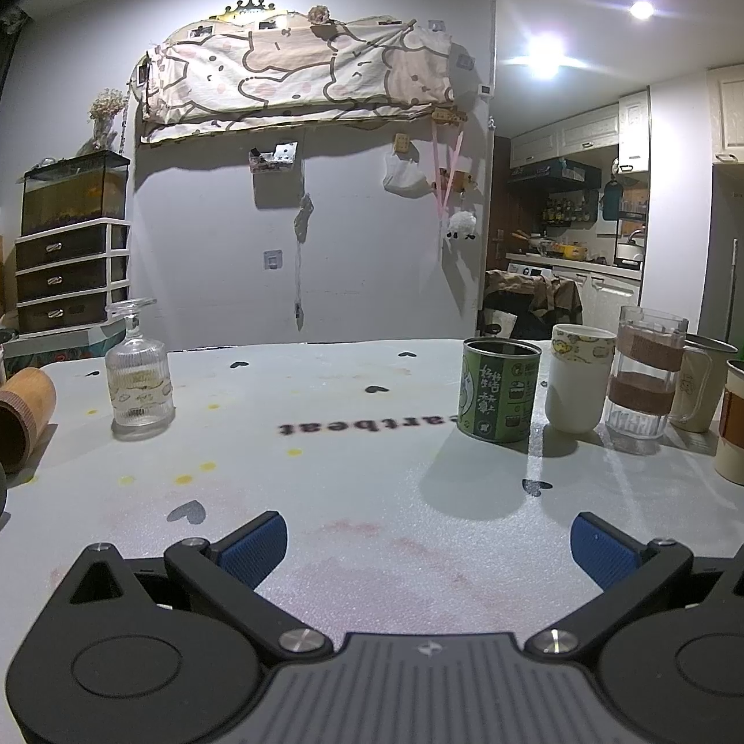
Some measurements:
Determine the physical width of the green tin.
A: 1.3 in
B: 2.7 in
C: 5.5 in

B

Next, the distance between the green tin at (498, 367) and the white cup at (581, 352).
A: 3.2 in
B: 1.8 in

A

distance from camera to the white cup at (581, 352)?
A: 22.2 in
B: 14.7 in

B

